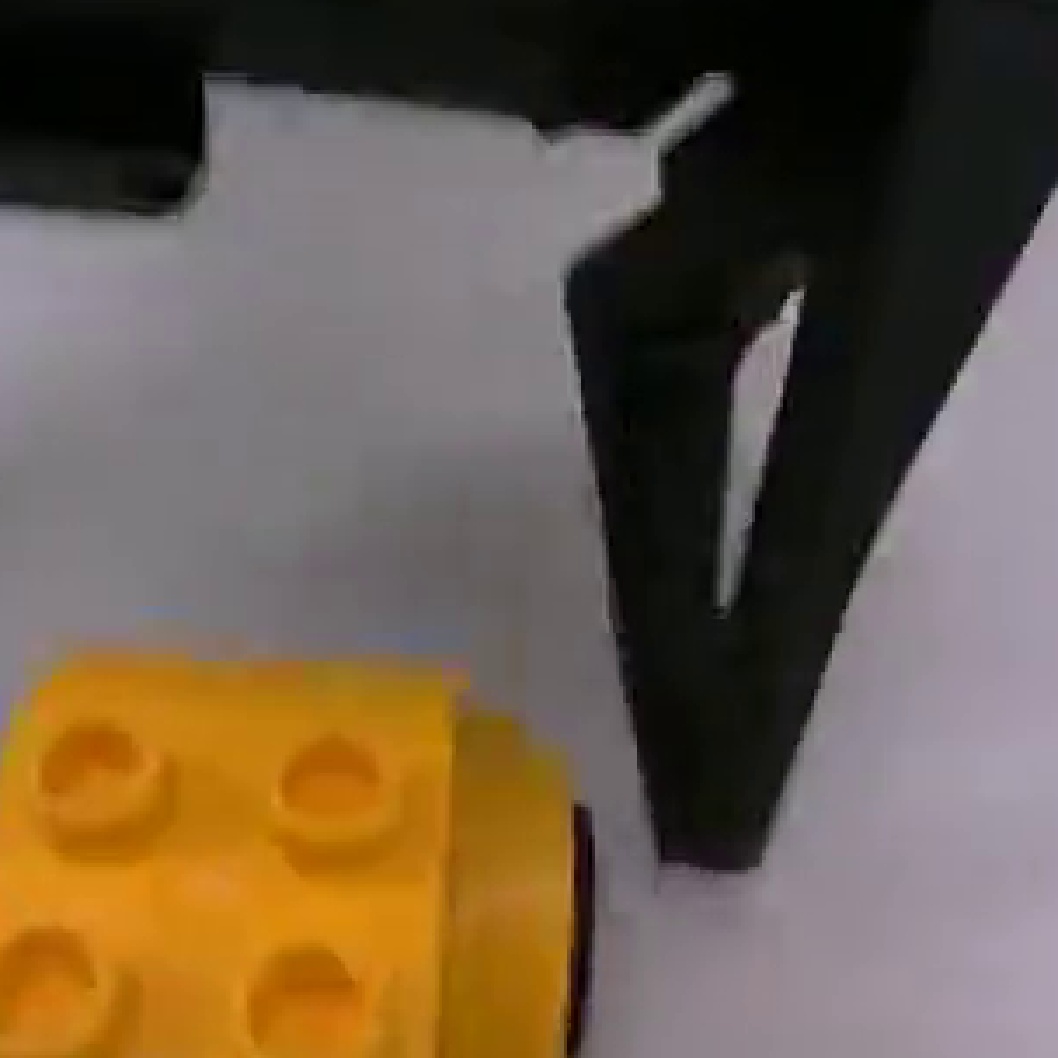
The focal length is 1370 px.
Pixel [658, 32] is 0.08 m above the table.
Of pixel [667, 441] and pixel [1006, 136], pixel [1006, 136] is higher.
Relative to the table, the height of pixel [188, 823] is 0.05 m.
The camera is 0.14 m above the table.
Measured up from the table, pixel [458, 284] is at 0.00 m.
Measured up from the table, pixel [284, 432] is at 0.00 m.
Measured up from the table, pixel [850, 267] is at 0.07 m.
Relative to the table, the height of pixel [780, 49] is 0.08 m.
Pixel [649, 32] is 0.08 m above the table.
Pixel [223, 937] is 0.05 m above the table.
